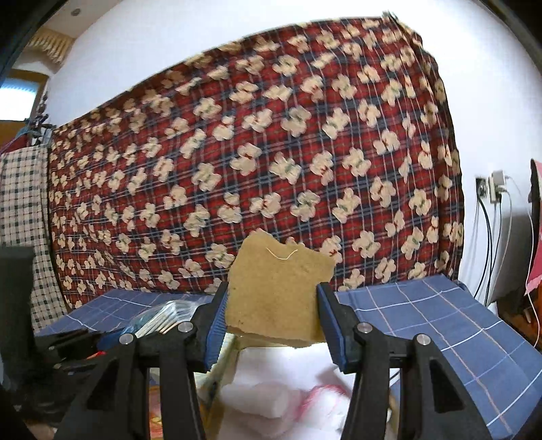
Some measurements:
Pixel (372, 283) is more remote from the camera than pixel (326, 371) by 26.8 cm.
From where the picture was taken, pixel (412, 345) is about 6.2 cm away.
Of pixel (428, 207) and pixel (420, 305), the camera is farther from pixel (428, 207).
